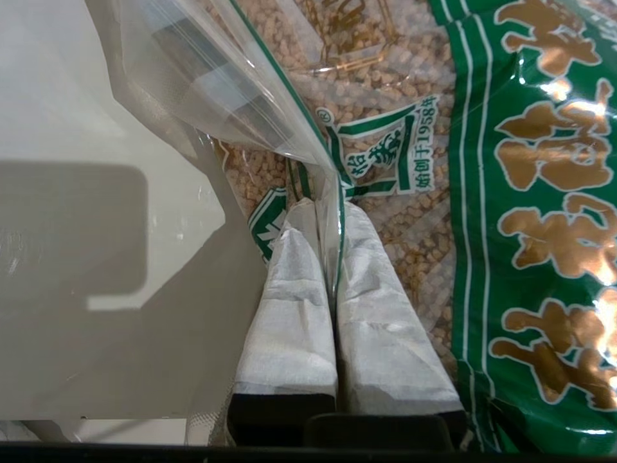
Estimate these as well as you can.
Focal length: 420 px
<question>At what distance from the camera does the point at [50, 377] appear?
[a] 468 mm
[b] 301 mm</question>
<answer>[b]</answer>
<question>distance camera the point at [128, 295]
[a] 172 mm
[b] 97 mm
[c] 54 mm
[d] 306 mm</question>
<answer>[d]</answer>
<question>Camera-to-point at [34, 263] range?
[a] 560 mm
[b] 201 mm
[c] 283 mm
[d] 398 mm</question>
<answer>[c]</answer>
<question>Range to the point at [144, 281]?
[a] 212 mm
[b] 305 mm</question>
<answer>[b]</answer>
